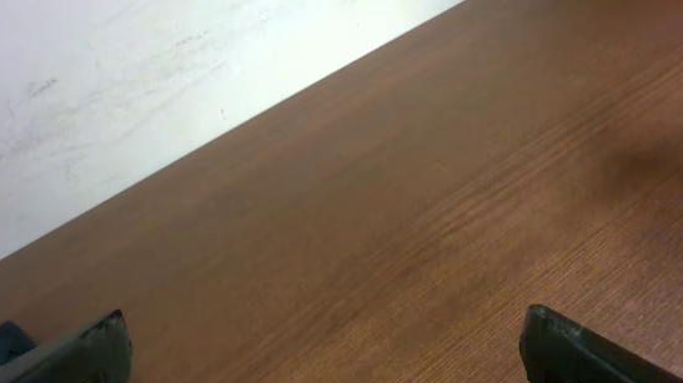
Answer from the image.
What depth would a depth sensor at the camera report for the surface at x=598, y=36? 0.502 meters
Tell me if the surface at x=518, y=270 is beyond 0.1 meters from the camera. yes
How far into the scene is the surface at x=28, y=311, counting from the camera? 0.424 meters
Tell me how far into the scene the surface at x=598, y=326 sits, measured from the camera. 0.241 meters
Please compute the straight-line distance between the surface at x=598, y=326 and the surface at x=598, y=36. 0.410 meters
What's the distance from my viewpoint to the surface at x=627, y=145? 0.346 meters
